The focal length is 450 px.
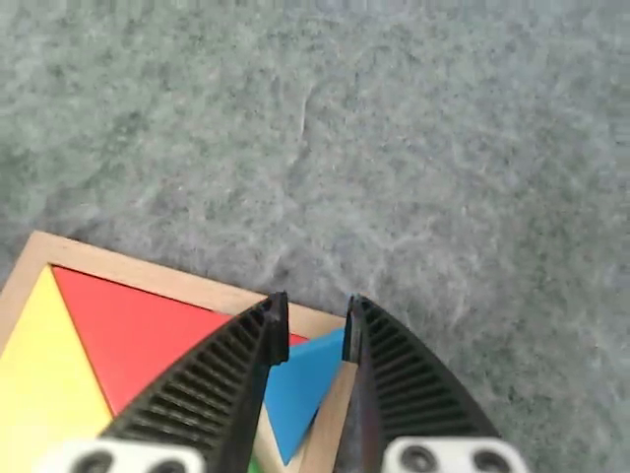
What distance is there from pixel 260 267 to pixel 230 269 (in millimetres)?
11

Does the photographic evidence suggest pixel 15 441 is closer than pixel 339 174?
Yes

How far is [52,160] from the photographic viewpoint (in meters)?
0.18

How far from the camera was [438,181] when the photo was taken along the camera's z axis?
0.18m

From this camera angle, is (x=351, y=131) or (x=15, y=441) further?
(x=351, y=131)

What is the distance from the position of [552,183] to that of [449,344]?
8.2cm

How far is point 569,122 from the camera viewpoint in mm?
196

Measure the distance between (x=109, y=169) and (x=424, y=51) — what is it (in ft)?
0.48

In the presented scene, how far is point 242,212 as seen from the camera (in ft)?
0.58

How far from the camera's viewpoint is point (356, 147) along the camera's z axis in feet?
0.61

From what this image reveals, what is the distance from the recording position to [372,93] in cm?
19.5

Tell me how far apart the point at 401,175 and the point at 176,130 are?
0.311ft

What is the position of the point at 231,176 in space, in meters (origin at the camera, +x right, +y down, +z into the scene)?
(-0.032, -0.022, 0.181)

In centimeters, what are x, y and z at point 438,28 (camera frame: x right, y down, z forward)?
(5.9, -9.4, 20.7)

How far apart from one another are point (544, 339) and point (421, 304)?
0.156 ft

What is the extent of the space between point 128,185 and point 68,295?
48 millimetres

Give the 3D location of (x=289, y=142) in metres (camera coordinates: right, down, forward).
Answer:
(-0.009, -0.037, 0.187)

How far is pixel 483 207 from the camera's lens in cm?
18.2

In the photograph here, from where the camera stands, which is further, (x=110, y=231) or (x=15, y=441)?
(x=110, y=231)

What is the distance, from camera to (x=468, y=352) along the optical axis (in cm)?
16.5

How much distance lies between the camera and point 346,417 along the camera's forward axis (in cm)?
15.7
